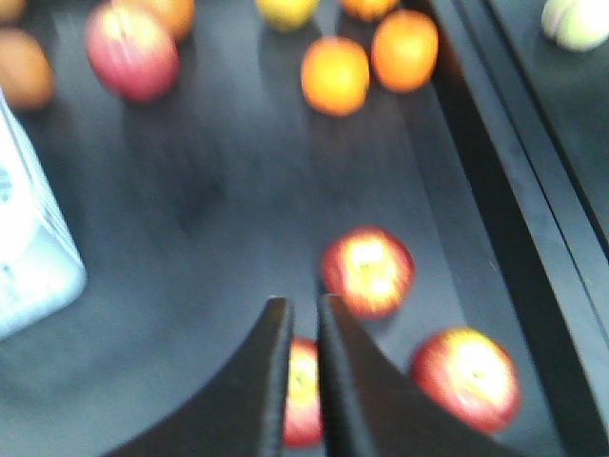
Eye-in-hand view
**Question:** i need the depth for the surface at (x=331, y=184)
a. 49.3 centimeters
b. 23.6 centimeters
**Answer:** a.

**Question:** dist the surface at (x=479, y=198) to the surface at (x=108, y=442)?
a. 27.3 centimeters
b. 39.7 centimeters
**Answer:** b.

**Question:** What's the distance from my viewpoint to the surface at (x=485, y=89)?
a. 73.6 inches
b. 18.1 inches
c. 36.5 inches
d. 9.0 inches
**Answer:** b.

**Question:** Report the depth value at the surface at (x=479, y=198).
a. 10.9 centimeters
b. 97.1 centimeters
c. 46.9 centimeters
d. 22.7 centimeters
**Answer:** c.

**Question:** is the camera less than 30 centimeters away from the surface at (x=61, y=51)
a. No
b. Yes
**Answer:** a.

